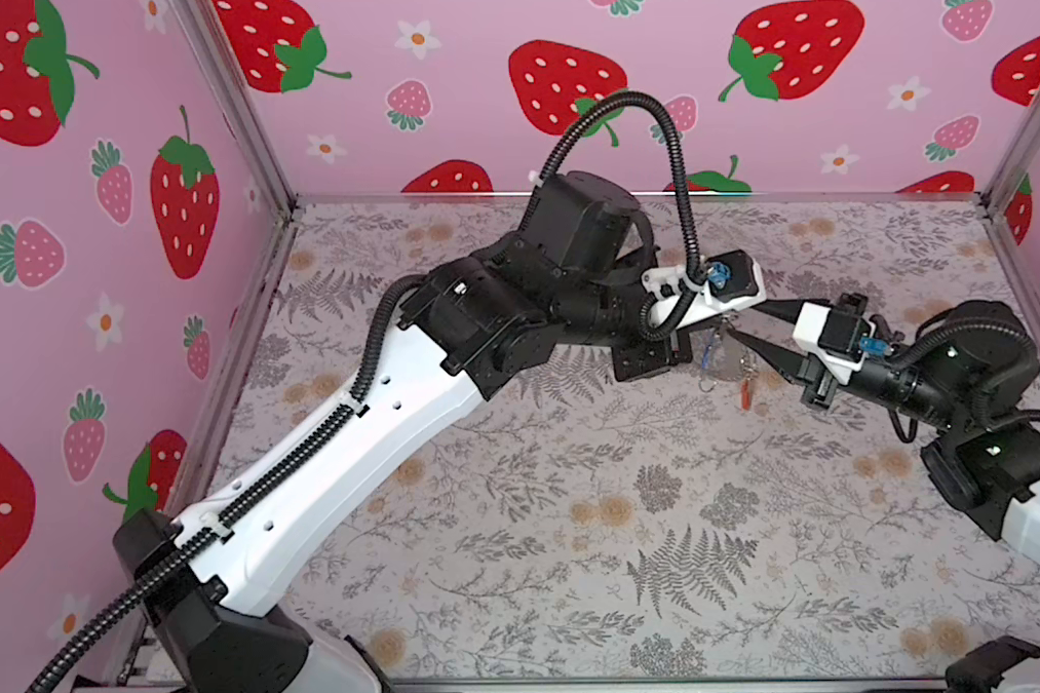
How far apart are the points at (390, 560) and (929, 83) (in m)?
0.990
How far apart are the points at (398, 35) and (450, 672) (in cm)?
80.7
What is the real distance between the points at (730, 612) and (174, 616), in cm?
61.2
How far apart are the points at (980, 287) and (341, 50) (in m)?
1.005
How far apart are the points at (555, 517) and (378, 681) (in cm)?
29.9
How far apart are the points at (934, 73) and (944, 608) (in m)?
0.727
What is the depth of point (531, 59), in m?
1.091
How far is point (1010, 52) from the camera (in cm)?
107.8
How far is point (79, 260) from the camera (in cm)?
77.7
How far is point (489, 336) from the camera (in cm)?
45.9
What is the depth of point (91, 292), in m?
0.828
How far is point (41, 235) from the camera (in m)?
0.741
